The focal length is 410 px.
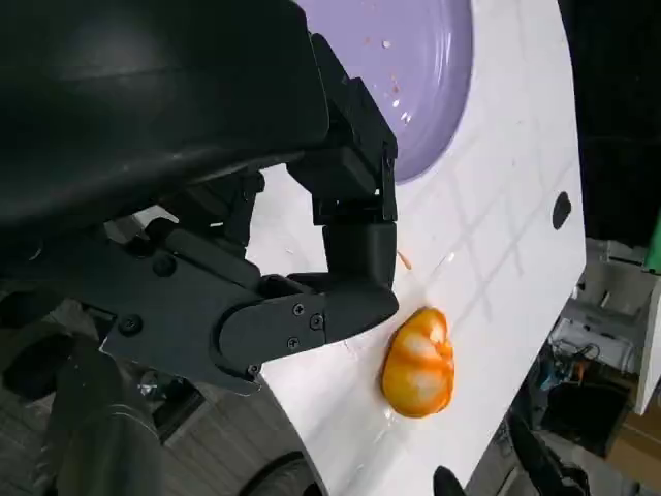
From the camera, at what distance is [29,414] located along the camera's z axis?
777mm

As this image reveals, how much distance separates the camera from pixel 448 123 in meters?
0.342

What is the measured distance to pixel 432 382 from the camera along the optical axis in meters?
0.366

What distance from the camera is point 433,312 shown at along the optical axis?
396mm
